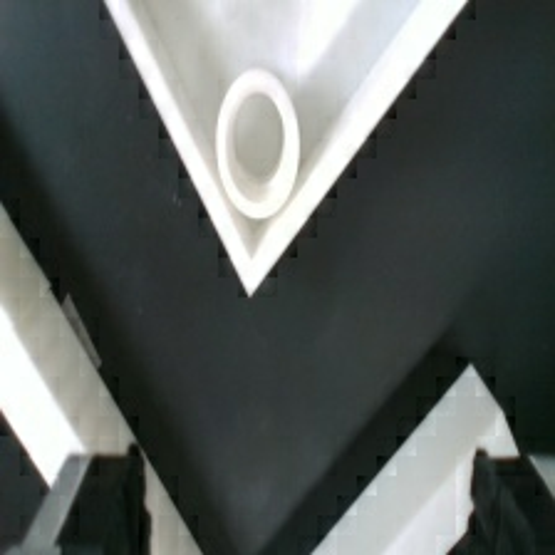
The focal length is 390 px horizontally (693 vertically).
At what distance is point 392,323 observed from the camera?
0.633ft

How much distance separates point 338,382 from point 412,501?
46 millimetres

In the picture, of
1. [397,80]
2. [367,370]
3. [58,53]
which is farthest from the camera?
[367,370]

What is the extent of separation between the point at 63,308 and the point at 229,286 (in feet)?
0.251

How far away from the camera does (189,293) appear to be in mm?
187

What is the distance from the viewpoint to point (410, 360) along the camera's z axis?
0.197 m

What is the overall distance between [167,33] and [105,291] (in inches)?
2.91

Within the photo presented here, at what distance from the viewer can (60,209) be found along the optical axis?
6.98 inches

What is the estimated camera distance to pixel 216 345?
192 millimetres

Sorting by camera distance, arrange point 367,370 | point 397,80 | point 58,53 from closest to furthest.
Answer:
point 397,80 < point 58,53 < point 367,370

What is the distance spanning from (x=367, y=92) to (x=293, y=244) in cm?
5.6

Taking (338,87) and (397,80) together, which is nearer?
(397,80)

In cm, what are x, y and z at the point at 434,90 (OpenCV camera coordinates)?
(6.8, -4.6, 17.4)

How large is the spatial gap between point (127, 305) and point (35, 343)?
1.50 inches

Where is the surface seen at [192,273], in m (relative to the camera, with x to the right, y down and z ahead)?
(-0.042, 0.000, 0.185)

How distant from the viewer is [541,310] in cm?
19.4

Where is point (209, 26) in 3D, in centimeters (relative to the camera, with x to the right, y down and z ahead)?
(-3.0, -5.7, 16.2)

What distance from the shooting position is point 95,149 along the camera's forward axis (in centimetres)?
17.3

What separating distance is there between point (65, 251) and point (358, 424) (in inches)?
5.86

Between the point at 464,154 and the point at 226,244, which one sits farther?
the point at 464,154

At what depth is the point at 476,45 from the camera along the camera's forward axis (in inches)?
6.74

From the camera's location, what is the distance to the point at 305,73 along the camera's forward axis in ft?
0.544
